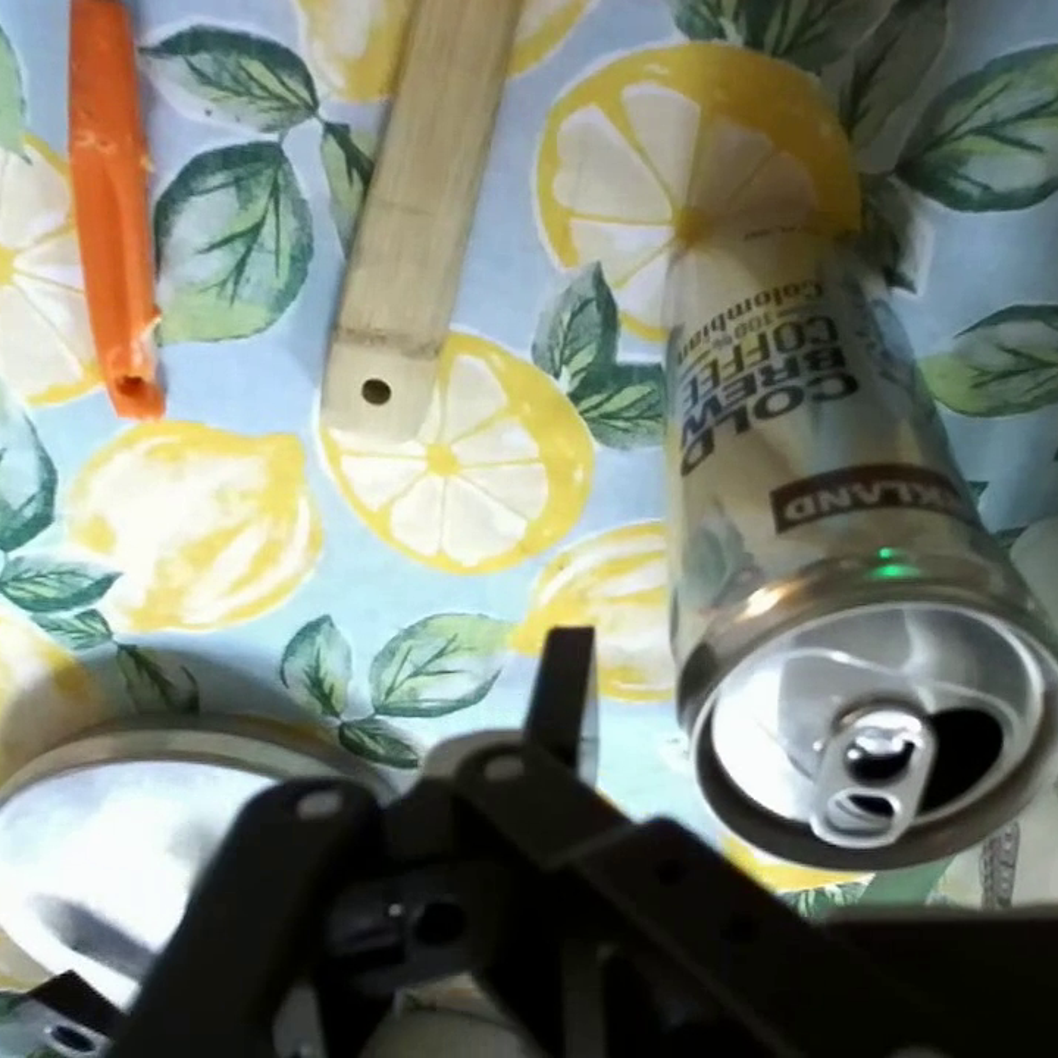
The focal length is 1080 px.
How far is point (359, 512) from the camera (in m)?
0.31
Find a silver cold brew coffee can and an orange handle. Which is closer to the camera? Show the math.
Silver cold brew coffee can: pixel (822, 426), depth ≈ 16.8 cm
Orange handle: pixel (112, 204), depth ≈ 24.6 cm
Comparison: 16.8 < 24.6
Answer: silver cold brew coffee can
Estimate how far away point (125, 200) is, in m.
0.24
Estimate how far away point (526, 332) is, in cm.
27.8
